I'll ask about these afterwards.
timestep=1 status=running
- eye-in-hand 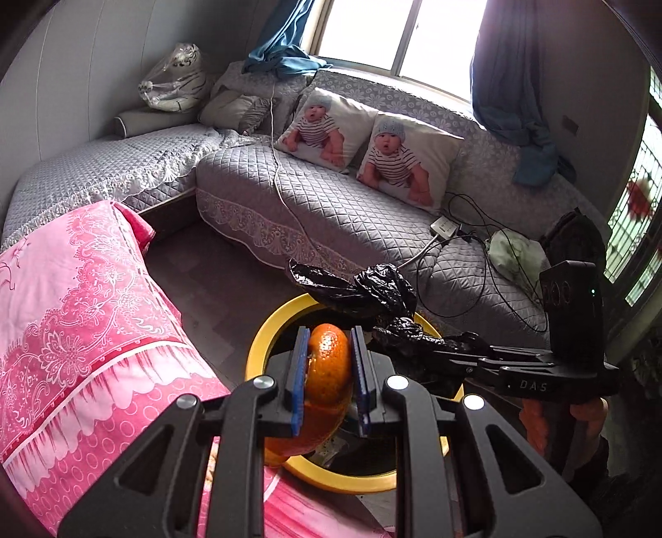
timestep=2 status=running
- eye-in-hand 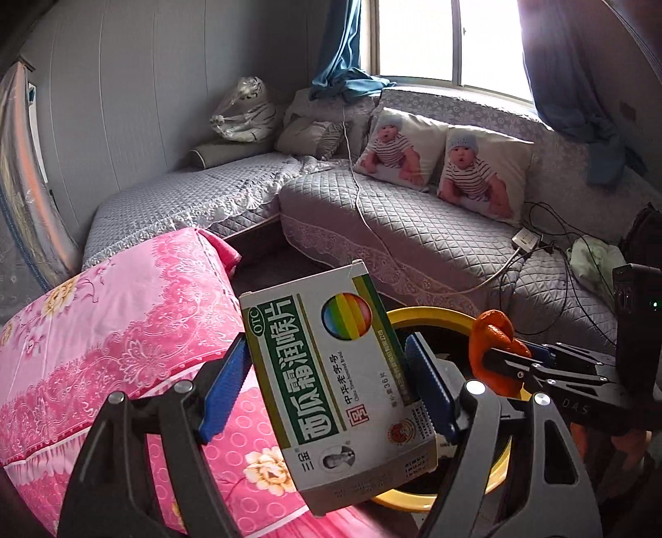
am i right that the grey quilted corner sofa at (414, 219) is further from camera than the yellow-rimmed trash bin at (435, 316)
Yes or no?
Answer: yes
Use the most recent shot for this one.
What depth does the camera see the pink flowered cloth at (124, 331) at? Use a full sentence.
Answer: The camera is separated from the pink flowered cloth at (124, 331) by 26.5cm.
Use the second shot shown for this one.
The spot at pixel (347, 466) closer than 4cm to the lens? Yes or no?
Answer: no
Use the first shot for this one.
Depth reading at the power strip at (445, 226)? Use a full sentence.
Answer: Along the camera's viewing axis, the power strip at (445, 226) is 85.5cm out.
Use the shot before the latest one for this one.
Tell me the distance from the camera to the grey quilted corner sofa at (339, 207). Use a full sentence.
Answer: The grey quilted corner sofa at (339, 207) sits 77.3cm from the camera.
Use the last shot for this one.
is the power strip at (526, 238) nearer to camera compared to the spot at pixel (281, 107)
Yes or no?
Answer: yes
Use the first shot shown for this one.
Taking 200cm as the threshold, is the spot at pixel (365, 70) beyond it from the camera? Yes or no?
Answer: no
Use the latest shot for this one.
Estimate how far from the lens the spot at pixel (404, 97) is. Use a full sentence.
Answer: The camera sees the spot at pixel (404, 97) at a depth of 114.9cm.
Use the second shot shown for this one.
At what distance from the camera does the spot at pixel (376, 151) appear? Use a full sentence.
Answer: Measured from the camera, the spot at pixel (376, 151) is 111.1cm away.
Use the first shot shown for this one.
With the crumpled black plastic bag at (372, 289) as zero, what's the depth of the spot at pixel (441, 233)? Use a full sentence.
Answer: Compared with the crumpled black plastic bag at (372, 289), the spot at pixel (441, 233) is farther from the lens by 57.8cm.
